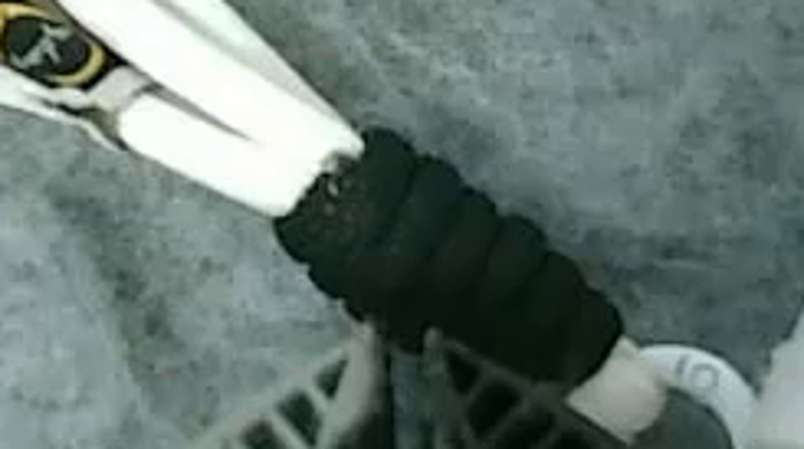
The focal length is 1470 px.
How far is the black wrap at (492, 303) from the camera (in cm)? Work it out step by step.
Actual size ≈ 3.5 cm
Endpoints: (317, 184), (596, 374)
Size in the image = sqrt((596 - 317)^2 + (374 - 184)^2) = 338 px
Depth = focal length * actual size / size in the image = 1470 * 3.5 / 338 = 15.2 cm
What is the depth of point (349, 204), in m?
0.151
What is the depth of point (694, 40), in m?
0.184
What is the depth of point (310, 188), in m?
0.154
